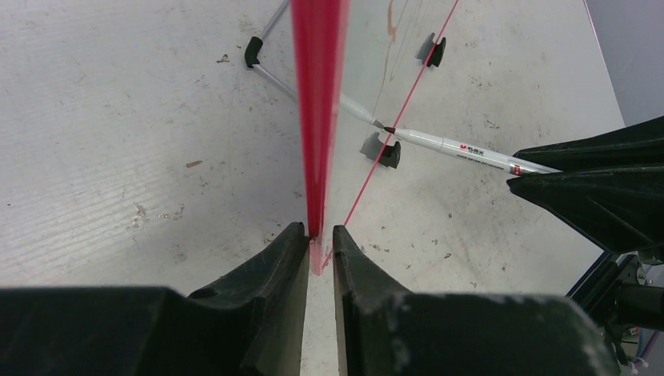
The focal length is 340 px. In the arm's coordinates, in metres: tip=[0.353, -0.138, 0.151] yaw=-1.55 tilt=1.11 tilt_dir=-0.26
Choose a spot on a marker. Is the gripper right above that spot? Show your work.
Marker: at (515, 166)
Spot straight below the gripper: (241, 236)
Error right in the image ≈ 0.126 m
Error up in the image ≈ 0.041 m
Image right, in the arm's axes = (cos(yaw), sin(yaw)) = (cos(-1.55), sin(-1.55)) = (0.021, -1.000)
Image up, in the arm's axes = (-sin(yaw), cos(yaw)) = (1.000, 0.021)
Move = error right * image right + error up * image up = 0.126 * (0.021, -1.000) + 0.041 * (1.000, 0.021) = (0.044, -0.125) m
Goal = tip + move = (0.353, -0.138) + (0.044, -0.125) = (0.397, -0.263) m
Length of the move = sqrt(0.044^2 + (-0.125)^2) = 0.133 m
Lined up (within 0.02 m)? 0.133 >= 0.02, so no
